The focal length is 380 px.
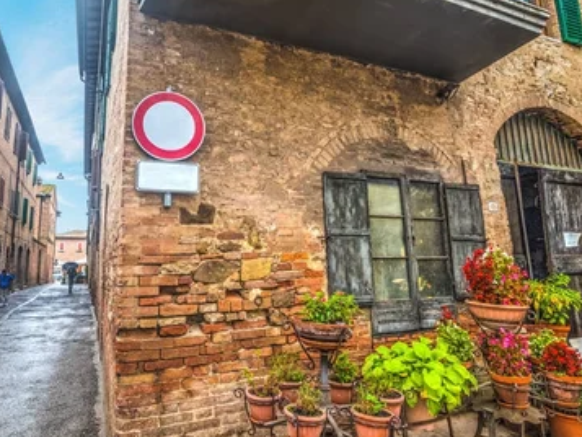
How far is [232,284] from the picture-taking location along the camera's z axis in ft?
11.1

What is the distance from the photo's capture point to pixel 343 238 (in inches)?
162

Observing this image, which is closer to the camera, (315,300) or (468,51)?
(315,300)

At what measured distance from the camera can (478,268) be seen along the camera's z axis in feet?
11.9

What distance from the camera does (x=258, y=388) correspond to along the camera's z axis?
2.94m

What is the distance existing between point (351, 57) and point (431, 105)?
1.31 metres

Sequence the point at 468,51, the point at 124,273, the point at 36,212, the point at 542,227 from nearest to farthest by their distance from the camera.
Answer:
the point at 124,273
the point at 468,51
the point at 542,227
the point at 36,212

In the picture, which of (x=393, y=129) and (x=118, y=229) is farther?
(x=393, y=129)

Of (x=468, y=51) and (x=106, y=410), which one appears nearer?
(x=106, y=410)

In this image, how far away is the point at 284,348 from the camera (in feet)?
11.7

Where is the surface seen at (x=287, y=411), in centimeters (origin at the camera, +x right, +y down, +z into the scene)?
(-5, 122, 251)

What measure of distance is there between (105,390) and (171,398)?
6.52ft

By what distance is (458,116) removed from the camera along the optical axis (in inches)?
211

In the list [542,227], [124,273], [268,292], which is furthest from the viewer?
[542,227]

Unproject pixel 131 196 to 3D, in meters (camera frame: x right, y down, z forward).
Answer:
(-1.36, -0.19, 3.04)

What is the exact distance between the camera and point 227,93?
3.58m

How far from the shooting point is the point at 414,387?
2.93m

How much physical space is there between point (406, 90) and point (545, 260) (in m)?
3.39

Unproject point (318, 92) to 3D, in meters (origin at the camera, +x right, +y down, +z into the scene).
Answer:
(0.27, -1.38, 4.17)

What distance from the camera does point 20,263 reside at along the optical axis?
20.4m

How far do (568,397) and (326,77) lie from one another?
12.0 ft

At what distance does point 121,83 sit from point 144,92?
52 cm

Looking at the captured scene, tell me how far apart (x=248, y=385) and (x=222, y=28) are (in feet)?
10.9
